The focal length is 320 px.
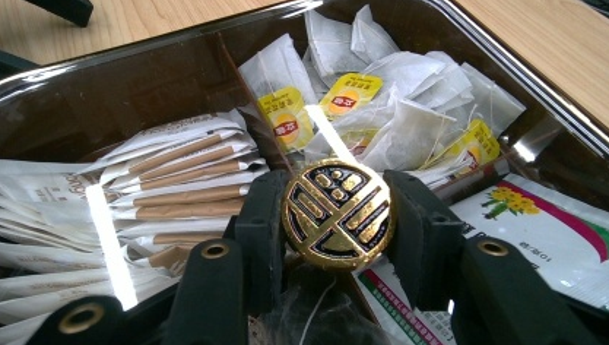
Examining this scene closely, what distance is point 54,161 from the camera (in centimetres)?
17.2

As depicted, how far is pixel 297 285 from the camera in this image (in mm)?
102

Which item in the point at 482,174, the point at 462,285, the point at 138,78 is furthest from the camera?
the point at 138,78

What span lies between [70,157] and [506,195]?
0.758 ft

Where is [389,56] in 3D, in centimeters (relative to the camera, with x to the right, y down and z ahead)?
(4.8, -6.5, 17.7)

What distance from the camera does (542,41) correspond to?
260 millimetres

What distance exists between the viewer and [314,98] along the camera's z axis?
17.0 cm

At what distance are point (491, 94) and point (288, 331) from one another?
0.149m

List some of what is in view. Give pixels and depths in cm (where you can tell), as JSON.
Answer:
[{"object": "tea bags", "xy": [392, 107], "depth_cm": 14.6}, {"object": "paper sticks", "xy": [178, 179], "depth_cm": 14.0}, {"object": "round gold-and-black disc", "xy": [336, 215]}]

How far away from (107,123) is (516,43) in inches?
12.06

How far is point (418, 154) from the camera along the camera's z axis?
0.150 meters

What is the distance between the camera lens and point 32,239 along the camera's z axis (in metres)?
0.114

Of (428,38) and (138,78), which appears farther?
(428,38)

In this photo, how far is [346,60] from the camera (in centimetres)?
17.7

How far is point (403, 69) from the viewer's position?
161 millimetres

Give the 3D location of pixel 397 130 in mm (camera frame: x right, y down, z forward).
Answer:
(44, -20, 149)

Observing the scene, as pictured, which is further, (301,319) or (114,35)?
(114,35)

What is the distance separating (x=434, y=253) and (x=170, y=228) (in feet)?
0.309
